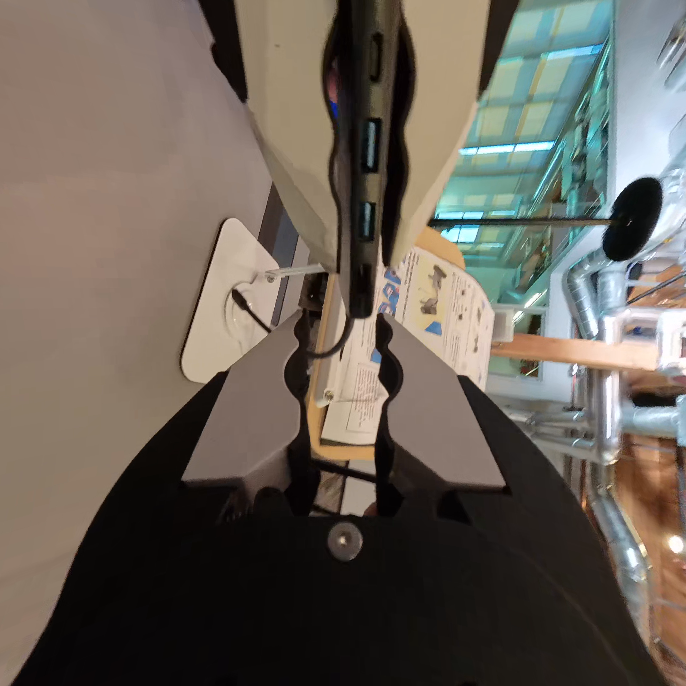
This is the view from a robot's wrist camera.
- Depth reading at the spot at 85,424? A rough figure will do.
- 25 cm.
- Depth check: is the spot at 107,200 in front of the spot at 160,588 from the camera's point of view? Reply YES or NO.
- NO.
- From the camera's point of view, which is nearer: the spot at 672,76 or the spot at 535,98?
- The spot at 672,76.
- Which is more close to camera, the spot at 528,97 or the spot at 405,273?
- The spot at 405,273.
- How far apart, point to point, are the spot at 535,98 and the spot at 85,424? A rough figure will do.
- 692 cm.
